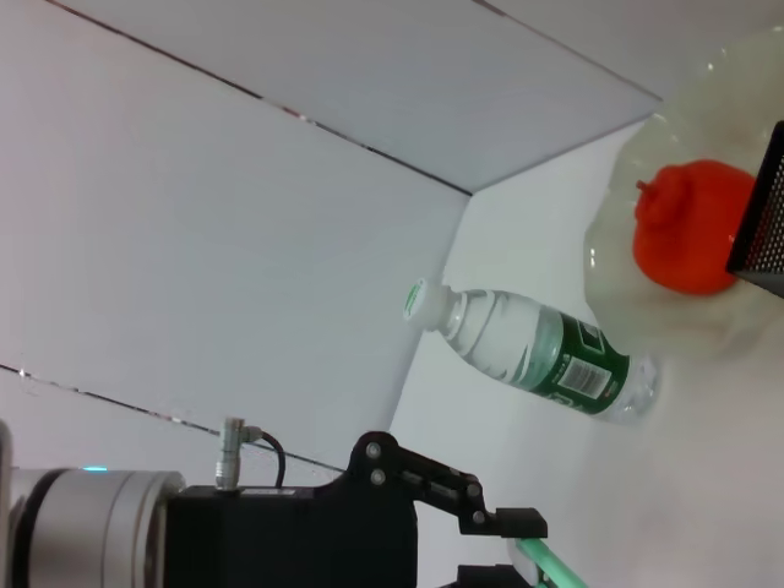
* **object width the bottle:** 6 cm
* **the bottle major axis length:** 18 cm
* **the bottle camera range:** 48 cm
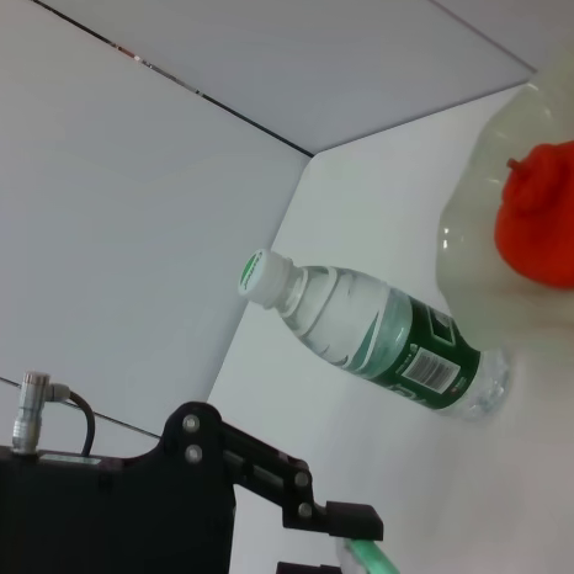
* **the bottle camera range:** 43 cm
